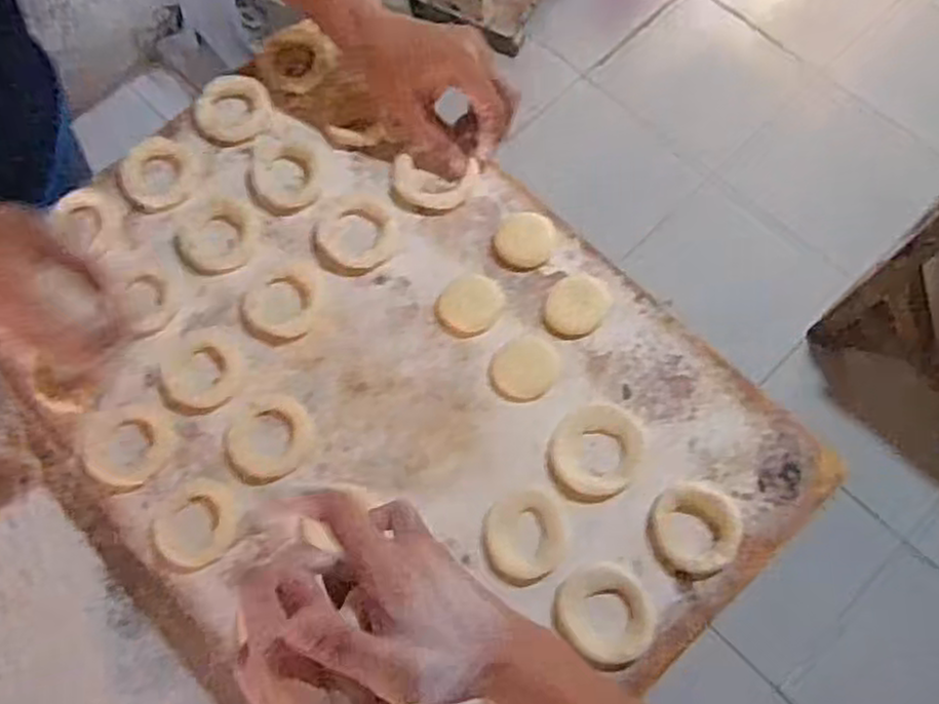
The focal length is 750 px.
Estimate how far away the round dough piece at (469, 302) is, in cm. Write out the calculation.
Opposite edges: (434, 304), (505, 304)
True span ≈ 5.6 cm
Span in the image = 505 - 434 = 71 px
Depth = focal length × true span / span in the image = 750 × 5.6 / 71 = 59.2 cm
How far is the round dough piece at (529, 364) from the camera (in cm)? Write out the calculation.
Opposite edges: (488, 368), (561, 368)
True span ≈ 5.5 cm
Span in the image = 561 - 488 = 73 px
Depth = focal length × true span / span in the image = 750 × 5.5 / 73 = 56.5 cm
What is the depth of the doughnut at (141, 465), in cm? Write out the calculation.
Opposite edges: (80, 448), (175, 448)
True span ≈ 7.2 cm
Span in the image = 175 - 80 = 95 px
Depth = focal length × true span / span in the image = 750 × 7.2 / 95 = 56.8 cm
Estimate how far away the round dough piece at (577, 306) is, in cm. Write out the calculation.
Opposite edges: (542, 305), (612, 305)
True span ≈ 5.4 cm
Span in the image = 612 - 542 = 70 px
Depth = focal length × true span / span in the image = 750 × 5.4 / 70 = 57.9 cm
